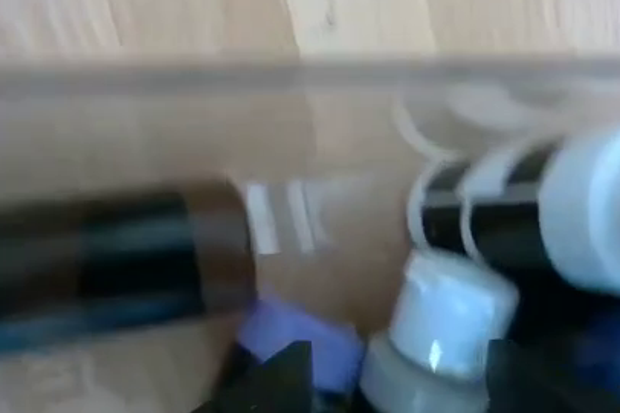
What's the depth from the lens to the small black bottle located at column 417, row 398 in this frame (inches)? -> Around 4.3 inches
